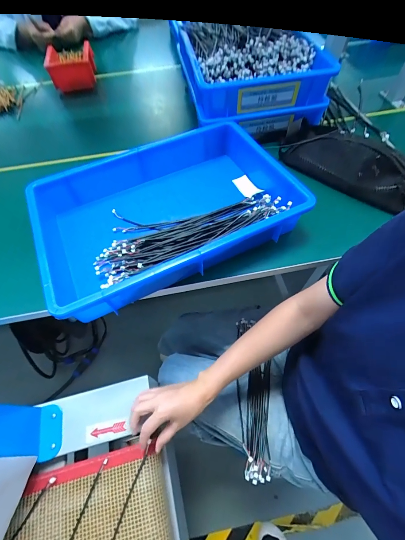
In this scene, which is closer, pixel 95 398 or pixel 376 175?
pixel 95 398

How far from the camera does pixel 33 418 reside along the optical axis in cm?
40.9

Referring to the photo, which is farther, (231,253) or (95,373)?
(95,373)

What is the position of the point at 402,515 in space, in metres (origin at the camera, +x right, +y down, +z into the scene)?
(0.177, 0.218, 0.228)

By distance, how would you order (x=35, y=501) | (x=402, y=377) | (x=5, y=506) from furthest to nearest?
1. (x=35, y=501)
2. (x=5, y=506)
3. (x=402, y=377)

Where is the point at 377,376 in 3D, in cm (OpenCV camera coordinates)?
(18.3, 11.1, 26.7)

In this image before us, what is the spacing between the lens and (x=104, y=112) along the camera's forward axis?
96.0cm

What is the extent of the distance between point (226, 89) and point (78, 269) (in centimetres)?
47.6

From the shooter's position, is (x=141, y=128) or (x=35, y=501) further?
(x=141, y=128)

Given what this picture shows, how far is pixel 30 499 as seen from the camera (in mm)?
391

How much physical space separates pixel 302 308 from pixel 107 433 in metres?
0.376

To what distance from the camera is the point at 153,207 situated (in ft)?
1.670

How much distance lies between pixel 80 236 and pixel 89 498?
1.418ft

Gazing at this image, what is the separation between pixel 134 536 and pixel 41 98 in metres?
1.240

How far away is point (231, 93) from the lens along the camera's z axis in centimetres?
53.9

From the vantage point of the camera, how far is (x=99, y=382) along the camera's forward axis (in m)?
1.047

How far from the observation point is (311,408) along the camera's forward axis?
371 mm

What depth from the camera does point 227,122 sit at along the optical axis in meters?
0.544

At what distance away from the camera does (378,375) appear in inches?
10.45

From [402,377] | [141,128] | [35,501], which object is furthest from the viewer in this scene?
[141,128]

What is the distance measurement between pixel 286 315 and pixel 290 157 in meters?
0.350

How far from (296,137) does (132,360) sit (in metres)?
1.017

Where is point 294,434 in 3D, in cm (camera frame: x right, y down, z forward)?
(16.5, 29.7, 46.1)
